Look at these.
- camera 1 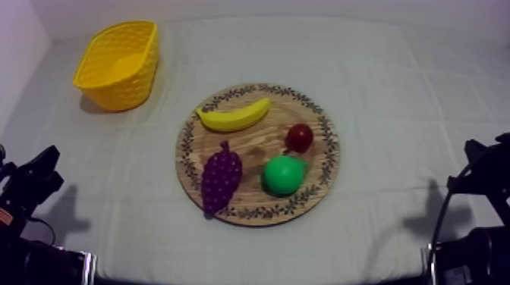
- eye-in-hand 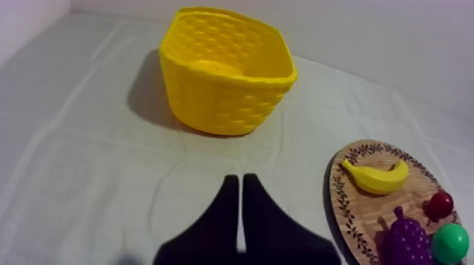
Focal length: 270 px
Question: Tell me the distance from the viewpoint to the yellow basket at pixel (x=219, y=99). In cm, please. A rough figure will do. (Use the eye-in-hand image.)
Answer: Approx. 34 cm

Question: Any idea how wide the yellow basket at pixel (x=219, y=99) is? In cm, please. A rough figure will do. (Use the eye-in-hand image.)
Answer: Approx. 18 cm

